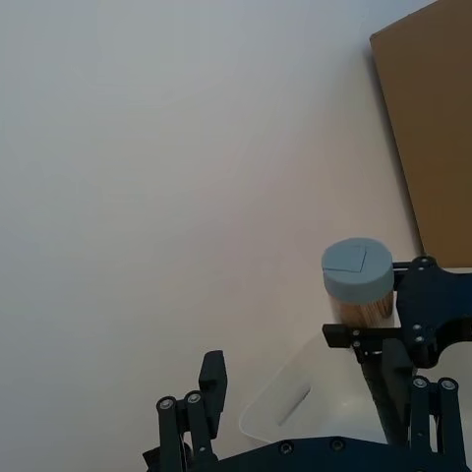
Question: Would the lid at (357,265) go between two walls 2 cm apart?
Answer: no

